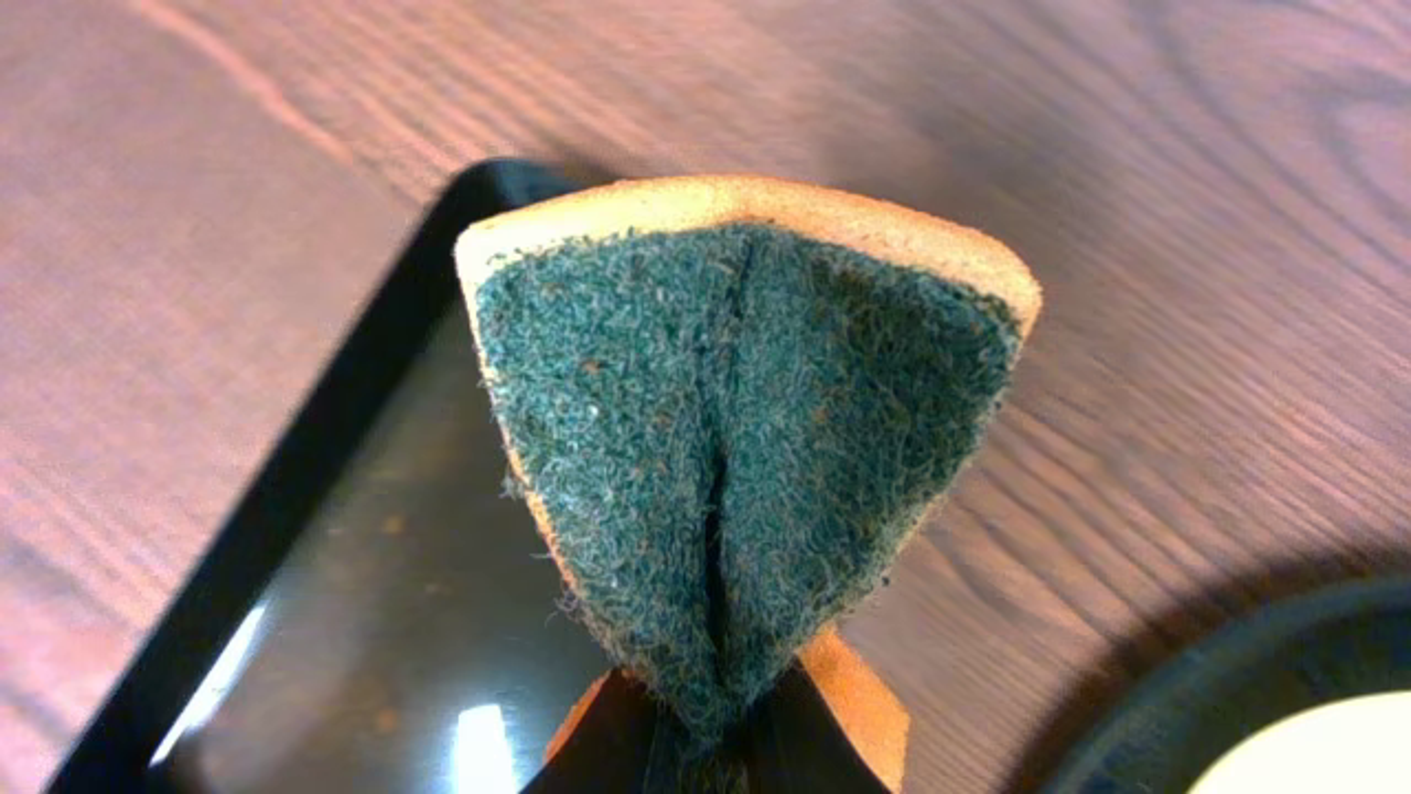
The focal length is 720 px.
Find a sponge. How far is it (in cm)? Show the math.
Location: (752, 331)
Edge pixels: (559, 199), (900, 544)
Size in pixels = sqrt((900 - 559)**2 + (544 - 199)**2) = 485 px
Physical size ~ 4.5 cm
Distance = focal length * physical size / size in pixels = 720 * 4.5 / 485 = 6.7 cm
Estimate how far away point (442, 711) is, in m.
0.258
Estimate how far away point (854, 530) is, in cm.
6.6
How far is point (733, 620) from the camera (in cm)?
7.0
